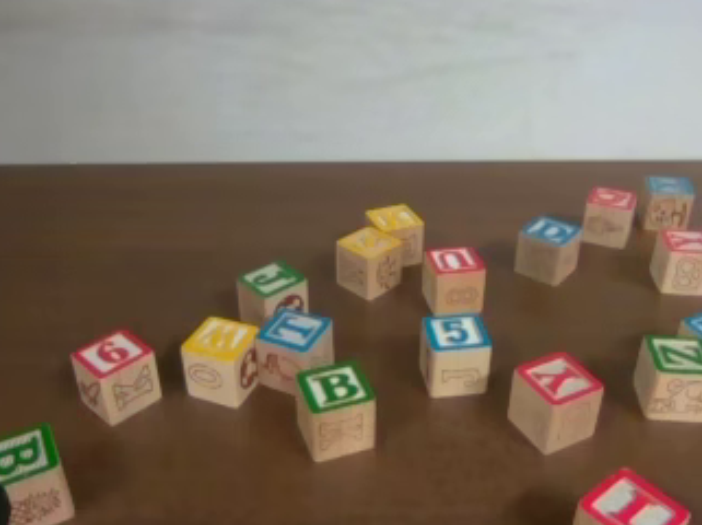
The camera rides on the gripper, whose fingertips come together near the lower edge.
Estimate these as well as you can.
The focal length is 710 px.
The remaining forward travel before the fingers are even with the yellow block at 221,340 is 23 centimeters.
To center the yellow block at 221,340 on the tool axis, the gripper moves 7 centimeters left and 12 centimeters down.
